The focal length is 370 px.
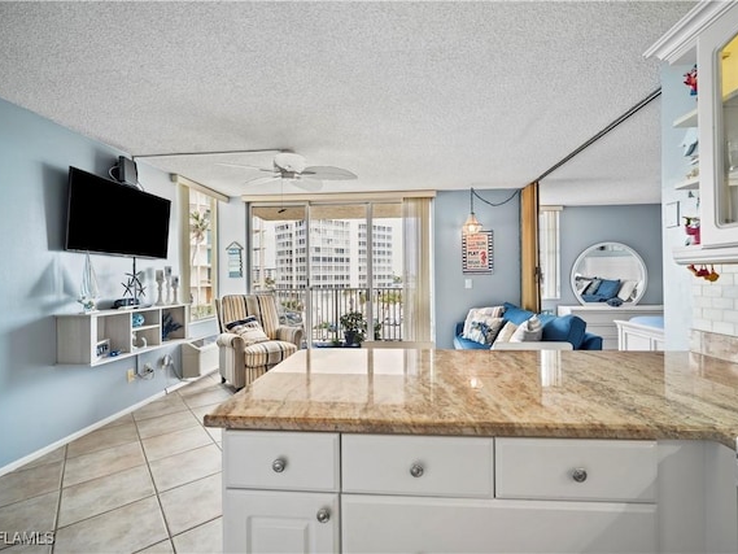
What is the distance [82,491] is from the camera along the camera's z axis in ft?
7.22

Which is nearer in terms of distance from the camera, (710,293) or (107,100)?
(710,293)

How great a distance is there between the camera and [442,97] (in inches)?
92.8

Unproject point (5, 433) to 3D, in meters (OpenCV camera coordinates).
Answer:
(-2.31, 1.00, 2.42)

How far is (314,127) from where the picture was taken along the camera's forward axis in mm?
2864

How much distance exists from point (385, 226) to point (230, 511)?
4.49 meters

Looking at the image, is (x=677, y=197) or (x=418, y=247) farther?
(x=418, y=247)

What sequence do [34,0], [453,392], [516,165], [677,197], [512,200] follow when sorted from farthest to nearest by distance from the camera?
[512,200], [516,165], [677,197], [34,0], [453,392]

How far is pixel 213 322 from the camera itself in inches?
198

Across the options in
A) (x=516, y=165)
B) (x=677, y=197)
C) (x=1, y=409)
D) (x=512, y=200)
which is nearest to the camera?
(x=677, y=197)

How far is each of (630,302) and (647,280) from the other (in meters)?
0.44

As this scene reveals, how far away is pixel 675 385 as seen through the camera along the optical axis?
3.83 ft

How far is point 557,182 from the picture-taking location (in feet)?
15.1

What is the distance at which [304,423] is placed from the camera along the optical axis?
0.97 meters

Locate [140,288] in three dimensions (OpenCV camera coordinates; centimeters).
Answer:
(-221, 11, 365)

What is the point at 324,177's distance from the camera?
304cm

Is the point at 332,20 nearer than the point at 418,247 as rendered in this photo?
Yes

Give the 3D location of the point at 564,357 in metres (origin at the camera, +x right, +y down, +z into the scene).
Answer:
(0.87, 0.36, 1.60)

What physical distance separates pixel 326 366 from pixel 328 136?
2181mm

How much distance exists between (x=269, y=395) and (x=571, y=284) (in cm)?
584

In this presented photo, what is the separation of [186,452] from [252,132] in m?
2.45

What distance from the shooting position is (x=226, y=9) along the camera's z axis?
1602mm

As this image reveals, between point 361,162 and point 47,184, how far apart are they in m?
2.52
